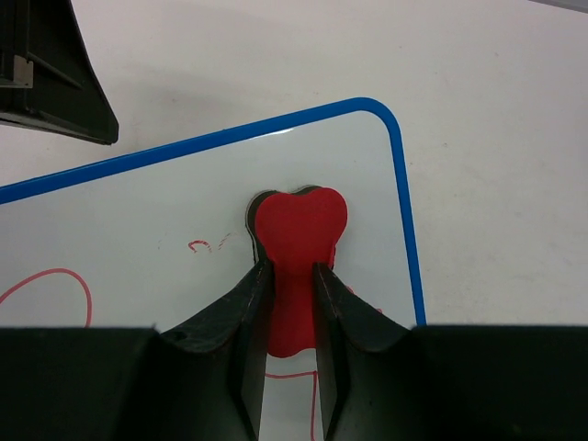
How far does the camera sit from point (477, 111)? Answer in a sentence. Point (477, 111) sits about 33.5 centimetres away.
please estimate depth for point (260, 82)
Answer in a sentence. Its depth is about 33.4 centimetres.
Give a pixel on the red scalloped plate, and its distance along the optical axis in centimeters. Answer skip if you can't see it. skip
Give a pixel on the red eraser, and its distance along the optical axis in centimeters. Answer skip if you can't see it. (299, 220), 13.9 centimetres
